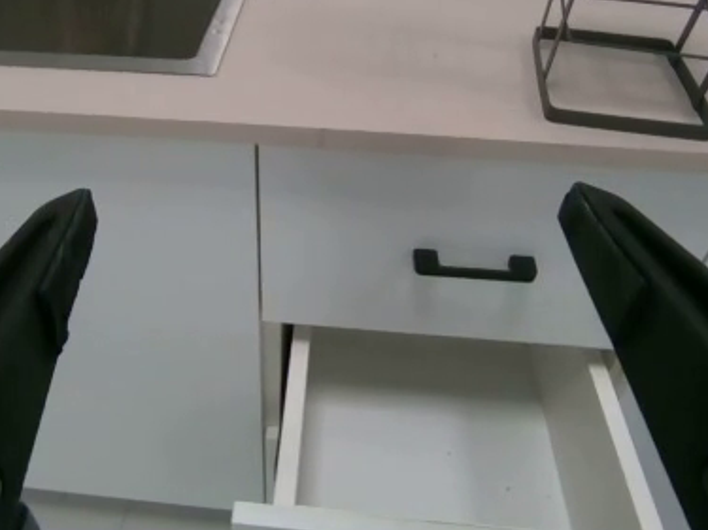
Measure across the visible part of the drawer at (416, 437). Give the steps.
Physical size ≈ 32.3 cm
Opposite edges: (280, 437), (629, 437)
Apparent size = 629 - 280 = 349 px
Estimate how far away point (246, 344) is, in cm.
62.7
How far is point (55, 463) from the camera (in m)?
0.832
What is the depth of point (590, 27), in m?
0.590
